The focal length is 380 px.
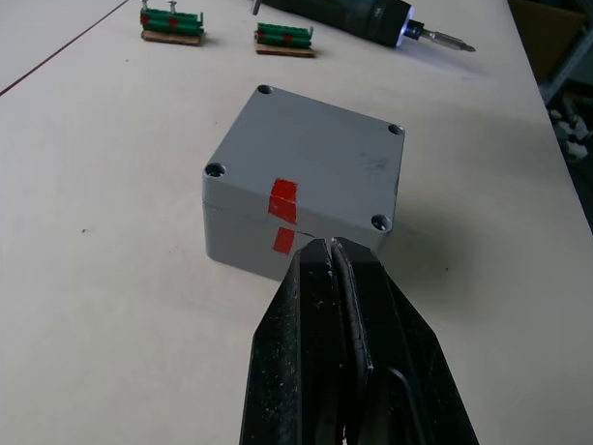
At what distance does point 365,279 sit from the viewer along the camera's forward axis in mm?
73

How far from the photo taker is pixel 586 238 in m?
0.24

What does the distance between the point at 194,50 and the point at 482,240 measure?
25.6 cm

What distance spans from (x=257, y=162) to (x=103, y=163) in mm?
112

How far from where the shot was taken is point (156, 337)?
0.521ft

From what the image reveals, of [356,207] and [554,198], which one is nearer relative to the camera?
[356,207]

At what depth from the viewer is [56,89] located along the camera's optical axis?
0.817ft

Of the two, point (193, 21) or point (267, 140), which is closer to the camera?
point (267, 140)

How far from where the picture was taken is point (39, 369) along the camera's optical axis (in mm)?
144

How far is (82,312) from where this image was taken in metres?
0.16

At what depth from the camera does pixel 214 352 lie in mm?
158

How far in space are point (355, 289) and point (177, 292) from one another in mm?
124

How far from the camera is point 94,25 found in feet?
1.01

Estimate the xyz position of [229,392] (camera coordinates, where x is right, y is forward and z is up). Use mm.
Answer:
(-26, 149, -66)

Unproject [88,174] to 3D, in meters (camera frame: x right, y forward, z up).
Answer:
(-0.115, 0.209, 0.027)

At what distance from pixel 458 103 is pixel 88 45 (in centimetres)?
29.8

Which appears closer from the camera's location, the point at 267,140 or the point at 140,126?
the point at 267,140

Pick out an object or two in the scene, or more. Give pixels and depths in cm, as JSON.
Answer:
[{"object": "lid", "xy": [309, 154], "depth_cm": 16.5}]
